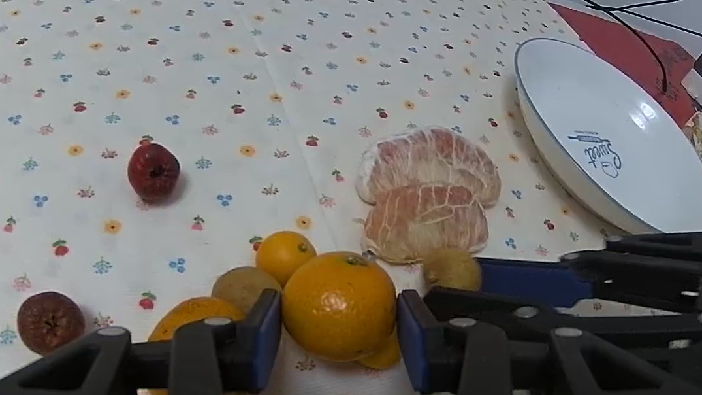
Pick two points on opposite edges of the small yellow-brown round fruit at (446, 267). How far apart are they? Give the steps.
Physical span ≈ 2.5 cm
Edge pixels: (421, 265), (480, 271)
Span in pixels = √((480 − 421)² + (271 − 265)²) = 59 px
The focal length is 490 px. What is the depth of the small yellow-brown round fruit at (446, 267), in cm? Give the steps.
Depth = focal length × physical span / span in pixels = 490 × 2.5 / 59 = 20.8 cm
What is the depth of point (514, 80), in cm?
38.8
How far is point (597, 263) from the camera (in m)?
0.18
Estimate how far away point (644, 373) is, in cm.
7.2
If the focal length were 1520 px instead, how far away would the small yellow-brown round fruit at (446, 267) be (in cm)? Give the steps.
Depth = focal length × physical span / span in pixels = 1520 × 2.5 / 59 = 64.4 cm
